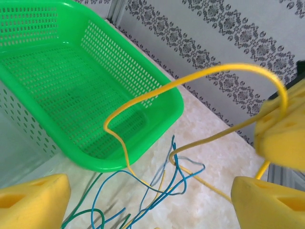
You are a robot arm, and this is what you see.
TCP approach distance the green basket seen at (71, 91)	11.9 inches
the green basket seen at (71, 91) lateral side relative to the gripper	left
